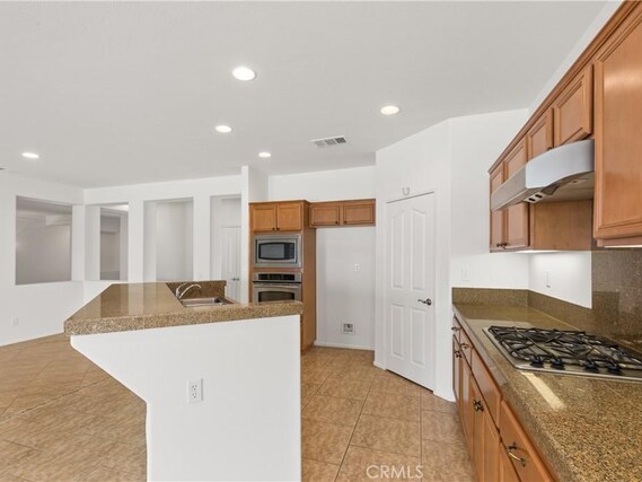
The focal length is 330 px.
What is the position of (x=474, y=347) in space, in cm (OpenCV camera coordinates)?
(90, 63, 197)

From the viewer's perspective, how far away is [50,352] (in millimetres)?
4541

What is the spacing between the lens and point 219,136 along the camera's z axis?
11.6 feet

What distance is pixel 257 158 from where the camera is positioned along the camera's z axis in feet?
14.4

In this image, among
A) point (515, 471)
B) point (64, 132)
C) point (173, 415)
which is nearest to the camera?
point (515, 471)

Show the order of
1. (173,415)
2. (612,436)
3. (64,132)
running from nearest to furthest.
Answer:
(612,436)
(173,415)
(64,132)

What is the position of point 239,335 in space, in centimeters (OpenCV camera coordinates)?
(-42, 48, 165)

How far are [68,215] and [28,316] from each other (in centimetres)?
240

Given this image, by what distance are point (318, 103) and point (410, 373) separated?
2.86m

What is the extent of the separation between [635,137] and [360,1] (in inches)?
51.9

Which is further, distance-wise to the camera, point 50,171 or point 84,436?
point 50,171

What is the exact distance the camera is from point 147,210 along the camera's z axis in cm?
593

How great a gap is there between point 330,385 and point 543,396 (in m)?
2.63

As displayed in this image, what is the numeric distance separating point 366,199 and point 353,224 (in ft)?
1.29

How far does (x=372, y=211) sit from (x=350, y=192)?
24.1 inches

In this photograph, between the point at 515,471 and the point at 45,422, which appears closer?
the point at 515,471

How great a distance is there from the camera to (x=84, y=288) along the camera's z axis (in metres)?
6.07

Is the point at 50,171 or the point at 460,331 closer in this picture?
the point at 460,331

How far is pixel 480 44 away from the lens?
2041 mm

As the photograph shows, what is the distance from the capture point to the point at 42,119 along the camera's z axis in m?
2.96

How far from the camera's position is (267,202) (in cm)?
462

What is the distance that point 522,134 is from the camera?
2.07 metres

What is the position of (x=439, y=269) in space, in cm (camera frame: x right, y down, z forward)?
(113, 27, 318)
